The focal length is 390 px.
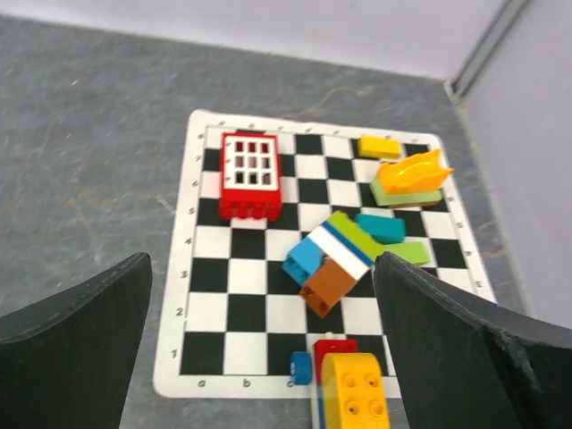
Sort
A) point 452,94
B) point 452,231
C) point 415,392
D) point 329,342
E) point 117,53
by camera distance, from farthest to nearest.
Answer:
point 452,94 > point 117,53 > point 452,231 > point 329,342 > point 415,392

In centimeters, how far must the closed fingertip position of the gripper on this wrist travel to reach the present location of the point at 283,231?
26.5

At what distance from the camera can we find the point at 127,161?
0.43 m

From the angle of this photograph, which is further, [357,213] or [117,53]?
[117,53]

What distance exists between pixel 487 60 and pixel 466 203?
257mm

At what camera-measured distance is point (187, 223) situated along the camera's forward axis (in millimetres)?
400

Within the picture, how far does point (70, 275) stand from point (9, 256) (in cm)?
6.1

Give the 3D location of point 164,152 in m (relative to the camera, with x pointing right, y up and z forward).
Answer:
(-0.143, 0.073, 0.449)

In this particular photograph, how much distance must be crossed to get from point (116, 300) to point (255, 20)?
0.56 metres

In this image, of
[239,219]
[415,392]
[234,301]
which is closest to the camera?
[415,392]

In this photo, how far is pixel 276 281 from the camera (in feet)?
1.25

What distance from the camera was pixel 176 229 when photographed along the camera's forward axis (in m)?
0.39

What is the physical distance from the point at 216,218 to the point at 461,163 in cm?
33.6

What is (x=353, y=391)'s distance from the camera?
9.97 inches

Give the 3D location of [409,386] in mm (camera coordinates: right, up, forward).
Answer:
(37, -51, 116)

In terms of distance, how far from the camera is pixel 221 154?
1.493 feet

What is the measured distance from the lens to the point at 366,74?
602 millimetres

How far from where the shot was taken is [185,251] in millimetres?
381

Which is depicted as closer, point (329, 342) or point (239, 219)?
point (329, 342)

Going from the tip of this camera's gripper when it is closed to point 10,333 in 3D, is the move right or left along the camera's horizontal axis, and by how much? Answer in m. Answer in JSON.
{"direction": "left", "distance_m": 0.044}

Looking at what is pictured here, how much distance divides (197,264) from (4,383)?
31.7 centimetres

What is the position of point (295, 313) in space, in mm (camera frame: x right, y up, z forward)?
(8, -93, 365)

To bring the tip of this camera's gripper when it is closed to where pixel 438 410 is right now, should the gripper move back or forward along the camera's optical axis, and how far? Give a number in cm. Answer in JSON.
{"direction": "back", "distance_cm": 5.3}

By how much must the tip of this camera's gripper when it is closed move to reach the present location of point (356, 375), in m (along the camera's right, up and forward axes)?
(0.056, -0.091, 0.111)

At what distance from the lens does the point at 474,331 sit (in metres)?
0.08

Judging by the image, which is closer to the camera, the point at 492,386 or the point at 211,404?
the point at 492,386

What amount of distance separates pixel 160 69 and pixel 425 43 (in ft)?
1.32
